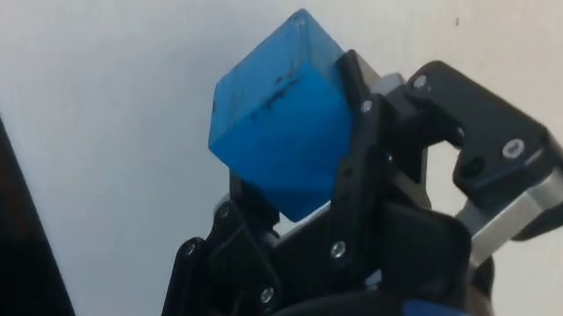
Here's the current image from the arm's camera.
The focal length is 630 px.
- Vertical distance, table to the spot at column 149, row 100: 0.0 cm.
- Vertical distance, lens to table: 35.8 cm.
